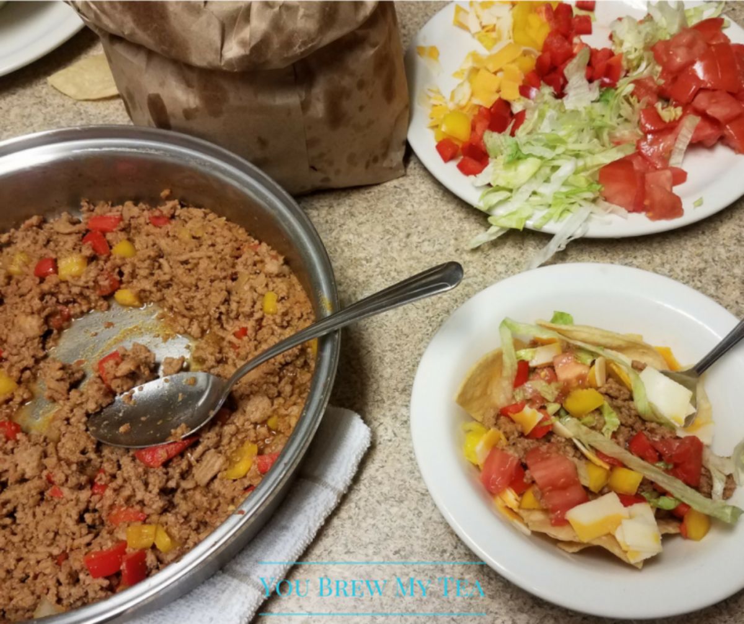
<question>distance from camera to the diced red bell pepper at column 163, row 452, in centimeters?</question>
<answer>51</answer>
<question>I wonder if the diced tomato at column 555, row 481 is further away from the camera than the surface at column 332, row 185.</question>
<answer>no</answer>
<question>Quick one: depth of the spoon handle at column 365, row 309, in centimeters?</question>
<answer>47</answer>
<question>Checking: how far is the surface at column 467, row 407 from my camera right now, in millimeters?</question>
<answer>494</answer>
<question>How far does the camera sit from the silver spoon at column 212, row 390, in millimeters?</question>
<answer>518</answer>
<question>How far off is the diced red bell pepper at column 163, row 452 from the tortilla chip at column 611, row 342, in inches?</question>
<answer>9</answer>
